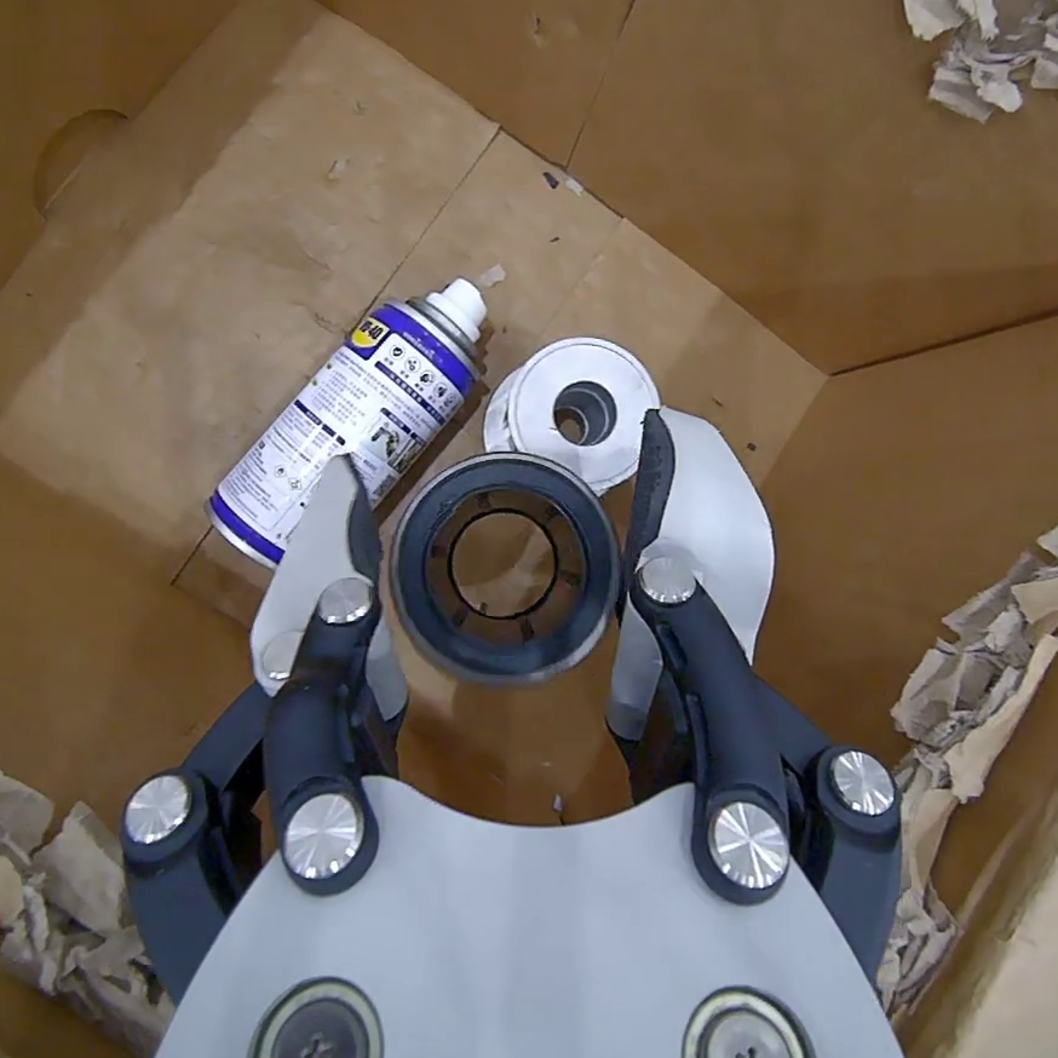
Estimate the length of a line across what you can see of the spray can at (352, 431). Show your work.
Physical size ≈ 11.1 cm
Opposite edges: (245, 555), (477, 289)
Size in pixels = sqrt((477 - 245)^2 + (555 - 289)^2) = 353 px
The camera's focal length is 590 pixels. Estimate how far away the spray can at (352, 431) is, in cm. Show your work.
Distance = focal length * physical size / size in pixels = 590 * 11.1 / 353 = 18.6 cm
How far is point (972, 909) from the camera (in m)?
0.10
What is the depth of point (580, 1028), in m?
0.06
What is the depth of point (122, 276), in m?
0.21
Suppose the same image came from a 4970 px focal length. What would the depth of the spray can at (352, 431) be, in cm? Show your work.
Distance = focal length * physical size / size in pixels = 4970 * 11.1 / 353 = 156.3 cm
